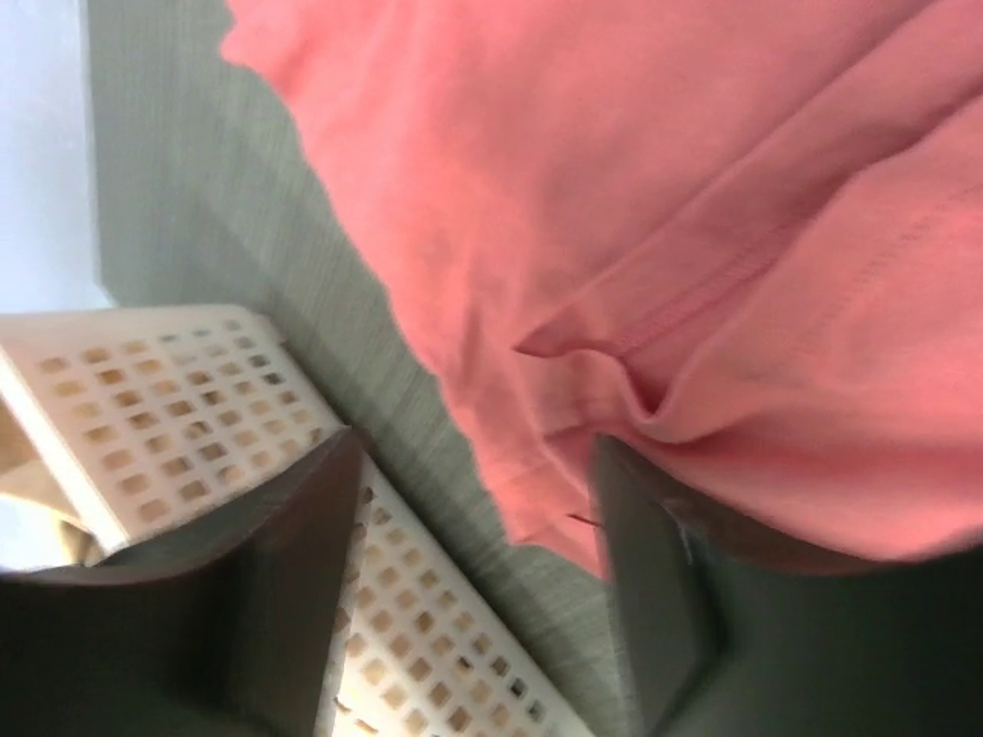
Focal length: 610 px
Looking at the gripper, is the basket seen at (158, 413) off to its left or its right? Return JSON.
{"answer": "left"}
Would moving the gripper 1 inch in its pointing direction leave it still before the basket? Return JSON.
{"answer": true}
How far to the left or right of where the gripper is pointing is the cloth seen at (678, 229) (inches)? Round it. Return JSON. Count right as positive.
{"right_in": 2}
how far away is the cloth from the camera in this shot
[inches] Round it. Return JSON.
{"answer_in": 5}
